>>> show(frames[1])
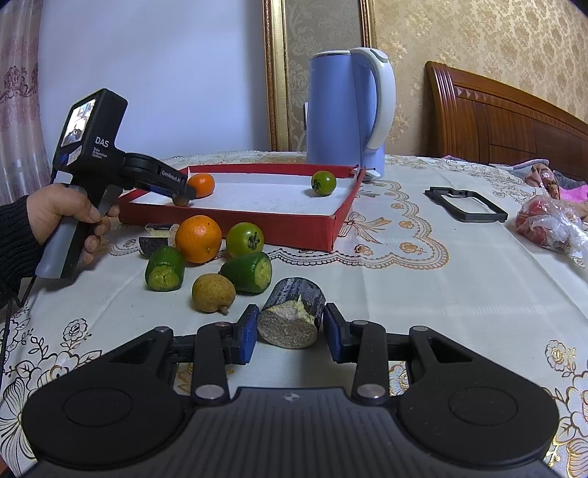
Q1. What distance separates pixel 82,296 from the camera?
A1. Estimated at 0.202 m.

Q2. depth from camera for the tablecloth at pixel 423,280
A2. 0.205 m, roughly.

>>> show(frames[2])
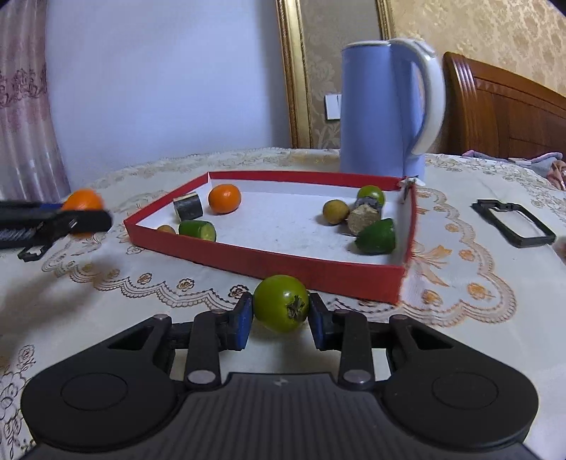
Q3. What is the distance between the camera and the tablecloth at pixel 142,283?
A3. 0.237 m.

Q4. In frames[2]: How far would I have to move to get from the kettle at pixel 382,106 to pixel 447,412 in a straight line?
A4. I get 0.378 m.

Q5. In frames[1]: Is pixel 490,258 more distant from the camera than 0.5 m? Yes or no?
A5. no

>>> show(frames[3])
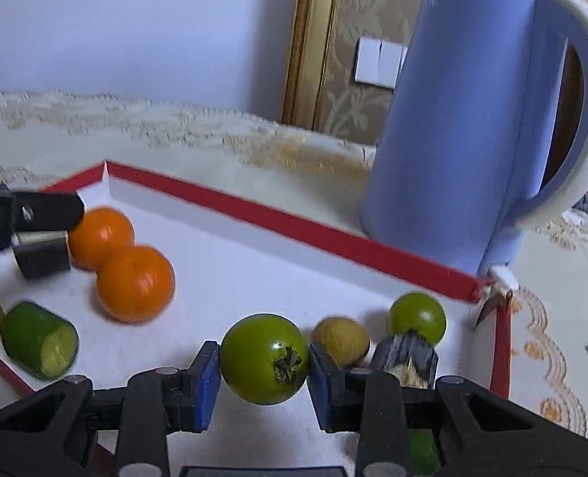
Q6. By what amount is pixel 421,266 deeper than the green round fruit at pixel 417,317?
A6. Estimated 0.040 m.

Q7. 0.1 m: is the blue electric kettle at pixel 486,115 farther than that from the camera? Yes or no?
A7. yes

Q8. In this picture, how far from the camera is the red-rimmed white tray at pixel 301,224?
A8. Somewhere near 0.279 m.

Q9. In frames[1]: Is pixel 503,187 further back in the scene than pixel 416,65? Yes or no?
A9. no

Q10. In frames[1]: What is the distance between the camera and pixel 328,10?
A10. Close to 0.739 m.

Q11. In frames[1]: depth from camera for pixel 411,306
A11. About 0.180 m.

